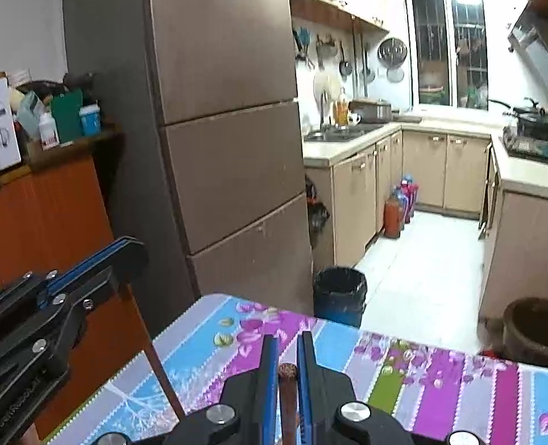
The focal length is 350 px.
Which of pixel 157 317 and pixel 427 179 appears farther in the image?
pixel 427 179

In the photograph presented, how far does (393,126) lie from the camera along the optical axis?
2649 mm

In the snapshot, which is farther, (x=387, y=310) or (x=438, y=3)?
(x=438, y=3)

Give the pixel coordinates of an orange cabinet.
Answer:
(19,227)

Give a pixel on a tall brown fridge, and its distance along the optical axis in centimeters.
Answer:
[217, 85], 87.9 centimeters

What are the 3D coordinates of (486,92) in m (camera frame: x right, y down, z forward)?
(1.979, -1.296, 2.702)

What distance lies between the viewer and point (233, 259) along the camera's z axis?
104.1 centimetres

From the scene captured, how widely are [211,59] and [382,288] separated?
5.325ft

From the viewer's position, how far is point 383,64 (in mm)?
2982

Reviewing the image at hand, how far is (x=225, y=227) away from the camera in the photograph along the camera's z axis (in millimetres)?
995

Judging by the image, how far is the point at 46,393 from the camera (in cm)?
9.3

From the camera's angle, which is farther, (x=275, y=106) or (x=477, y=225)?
(x=477, y=225)

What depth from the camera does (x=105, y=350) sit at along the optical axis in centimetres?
97.1

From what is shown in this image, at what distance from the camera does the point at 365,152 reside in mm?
2057

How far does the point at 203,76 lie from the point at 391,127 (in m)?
2.062

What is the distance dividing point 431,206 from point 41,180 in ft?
9.557

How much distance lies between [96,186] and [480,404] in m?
1.033

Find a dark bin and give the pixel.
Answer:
[340, 293]

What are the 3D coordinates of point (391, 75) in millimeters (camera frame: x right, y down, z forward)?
(1089, -1425, 2989)

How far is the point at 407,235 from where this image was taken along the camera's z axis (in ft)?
8.482
